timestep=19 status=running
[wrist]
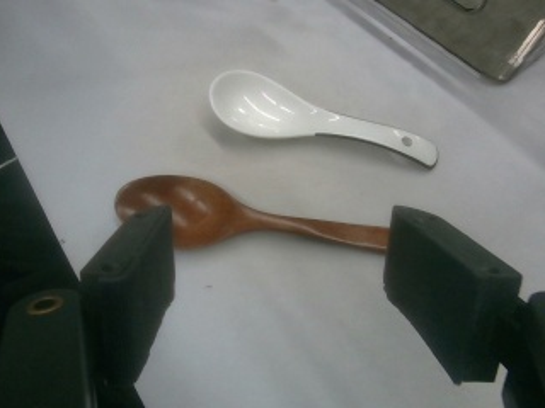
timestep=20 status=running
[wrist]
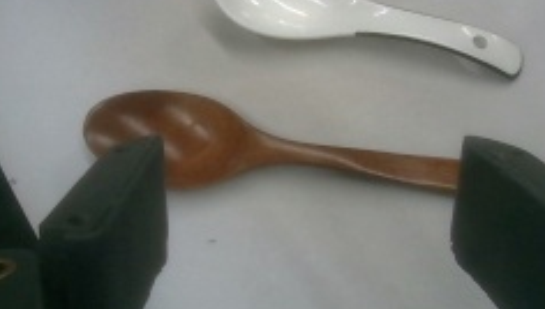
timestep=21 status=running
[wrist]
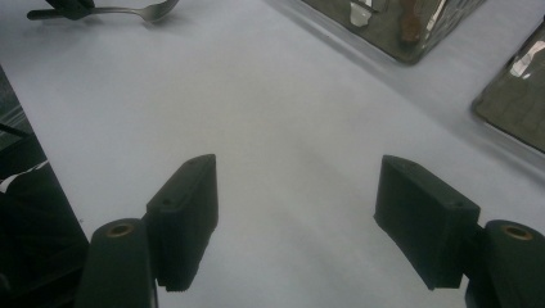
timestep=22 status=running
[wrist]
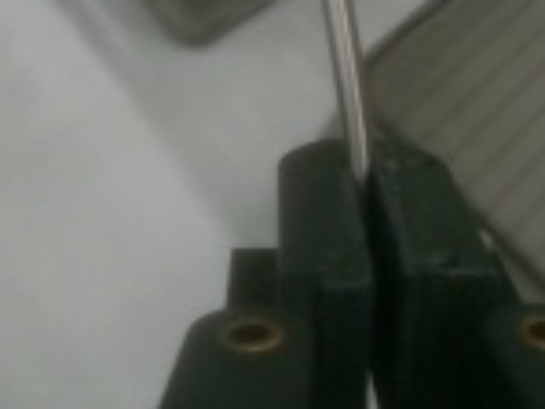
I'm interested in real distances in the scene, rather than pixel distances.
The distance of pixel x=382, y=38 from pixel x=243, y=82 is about 51 mm.
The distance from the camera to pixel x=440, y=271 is 76 mm.
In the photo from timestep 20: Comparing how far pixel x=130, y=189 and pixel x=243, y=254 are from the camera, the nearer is pixel x=130, y=189.
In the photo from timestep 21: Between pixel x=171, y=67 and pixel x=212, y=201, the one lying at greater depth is pixel x=171, y=67.
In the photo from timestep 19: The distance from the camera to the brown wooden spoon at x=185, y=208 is 191 mm.
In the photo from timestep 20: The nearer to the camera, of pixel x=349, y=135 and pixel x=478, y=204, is pixel x=478, y=204.
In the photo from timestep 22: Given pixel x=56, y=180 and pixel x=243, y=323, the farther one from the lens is pixel x=56, y=180.
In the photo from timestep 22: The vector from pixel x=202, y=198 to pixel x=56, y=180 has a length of 43 mm.
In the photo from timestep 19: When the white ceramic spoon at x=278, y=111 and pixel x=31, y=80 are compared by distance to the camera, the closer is the white ceramic spoon at x=278, y=111.
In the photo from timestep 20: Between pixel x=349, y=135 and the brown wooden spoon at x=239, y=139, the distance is 46 mm.
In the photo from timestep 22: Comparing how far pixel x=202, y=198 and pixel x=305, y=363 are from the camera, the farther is pixel x=202, y=198.
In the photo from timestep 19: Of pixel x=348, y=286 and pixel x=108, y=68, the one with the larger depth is pixel x=108, y=68.
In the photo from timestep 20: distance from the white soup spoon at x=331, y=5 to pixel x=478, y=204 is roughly 144 mm
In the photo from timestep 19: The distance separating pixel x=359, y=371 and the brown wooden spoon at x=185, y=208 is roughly 116 mm.
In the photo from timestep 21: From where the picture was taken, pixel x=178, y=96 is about 240 mm away.
